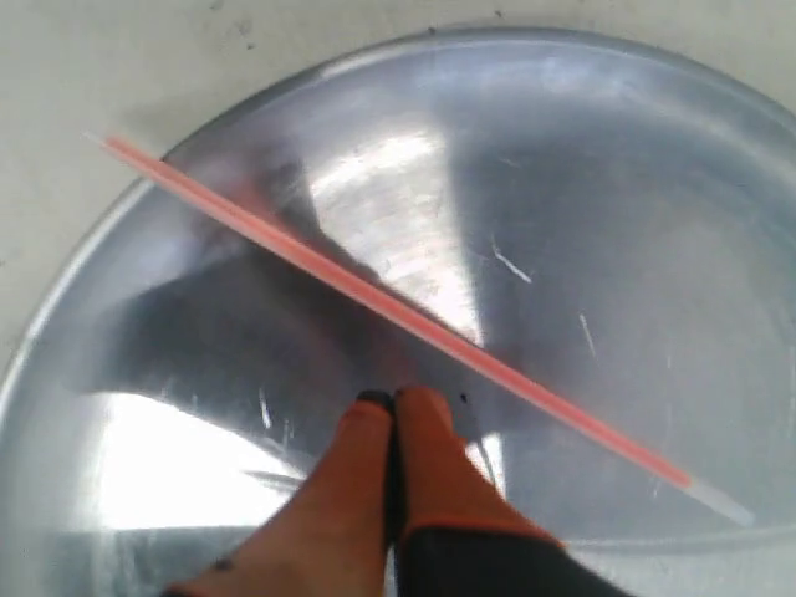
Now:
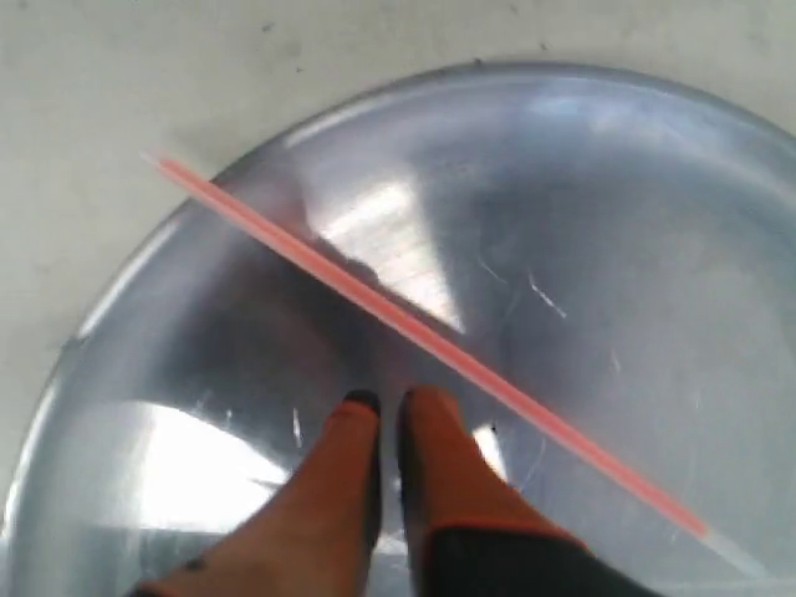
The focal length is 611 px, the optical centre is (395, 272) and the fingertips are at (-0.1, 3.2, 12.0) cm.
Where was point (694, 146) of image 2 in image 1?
[655, 105]
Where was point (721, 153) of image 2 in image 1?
[683, 111]
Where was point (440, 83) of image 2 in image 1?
[401, 50]
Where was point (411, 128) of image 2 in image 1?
[370, 98]
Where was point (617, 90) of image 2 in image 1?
[577, 51]
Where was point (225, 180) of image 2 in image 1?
[176, 158]
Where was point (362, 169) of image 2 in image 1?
[321, 142]
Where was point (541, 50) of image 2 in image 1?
[496, 16]
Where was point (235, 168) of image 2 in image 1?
[186, 145]
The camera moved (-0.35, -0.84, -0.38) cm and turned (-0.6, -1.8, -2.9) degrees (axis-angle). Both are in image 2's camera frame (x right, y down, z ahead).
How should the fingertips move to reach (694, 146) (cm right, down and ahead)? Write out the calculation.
Same point in image 1: (655, 105)
Lens distortion: small
Corrected for the turn = (655, 105) rotated by (0.6, 1.8, 2.9) degrees = (687, 110)
Parallax in y = 110 - 146 = -36 px
Pixels from centre = 110 - 272 = -162 px
Depth = (focal length × move down - pixels from centre × move ahead) / parallax = (611 × (-0.84) - (-162) × (-0.38)) / (-36) = (-513.24 - 61.56) / (-36) = -574.8 / (-36) = 16.0 cm
Right of the camera = (x - centre x) × depth / focal length = (694 - 395) × 16.0 / 611 = 7.8 cm
Down from the camera = (y - centre y) × depth / focal length = (146 - 272) × 16.0 / 611 = -3.3 cm
Offset = (right, down, depth) - fingertips = (7.8, -3.3, 16.0) - (-0.1, 3.2, 12.0) = (7.9, -6.5, 4.0) cm
Between the fingers? no
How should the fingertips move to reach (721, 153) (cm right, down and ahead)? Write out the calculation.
Same point in image 1: (683, 111)
Lens distortion: small
Corrected for the turn = (683, 111) rotated by (0.6, 1.8, 2.9) degrees = (716, 117)
Parallax in y = 117 - 153 = -36 px
Pixels from centre = 117 - 272 = -155 px
Depth = (focal length × move down - pixels from centre × move ahead) / parallax = (611 × (-0.84) - (-155) × (-0.38)) / (-36) = (-513.24 - 58.9) / (-36) = -572.14 / (-36) = 15.9 cm
Right of the camera = (x - centre x) × depth / focal length = (721 - 395) × 15.9 / 611 = 8.5 cm
Down from the camera = (y - centre y) × depth / focal length = (153 - 272) × 15.9 / 611 = -3.1 cm
Offset = (right, down, depth) - fingertips = (8.5, -3.1, 15.9) - (-0.1, 3.2, 12.0) = (8.6, -6.3, 3.9) cm
Between the fingers? no
